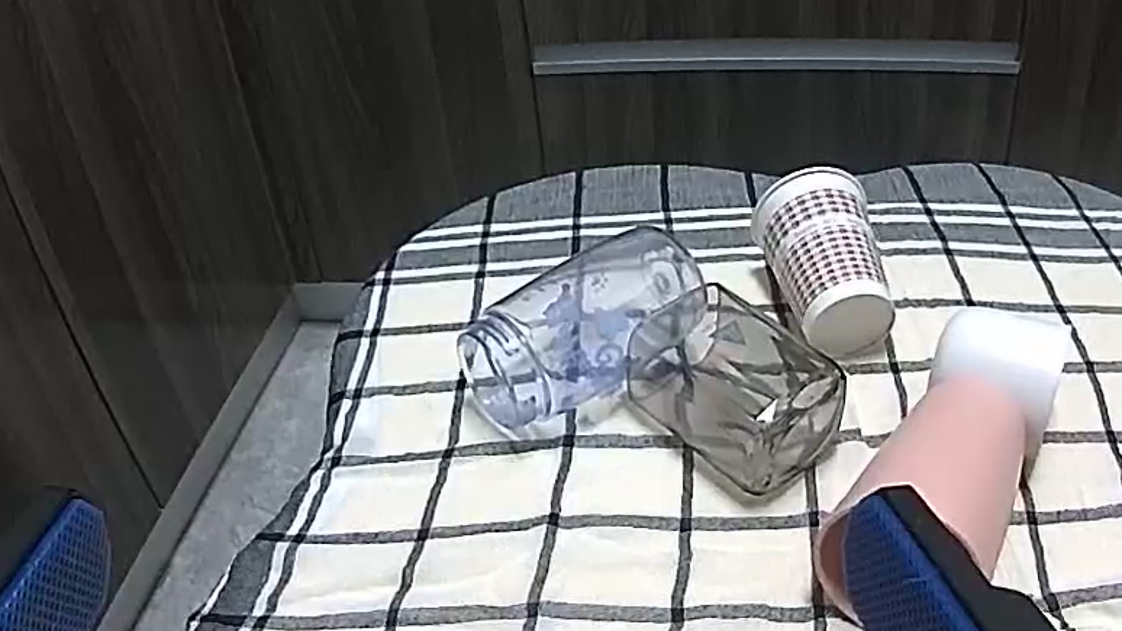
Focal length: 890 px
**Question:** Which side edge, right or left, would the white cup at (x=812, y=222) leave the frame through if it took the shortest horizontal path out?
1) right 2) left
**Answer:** 1

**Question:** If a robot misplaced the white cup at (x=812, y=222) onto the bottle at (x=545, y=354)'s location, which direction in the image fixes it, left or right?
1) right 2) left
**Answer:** 1

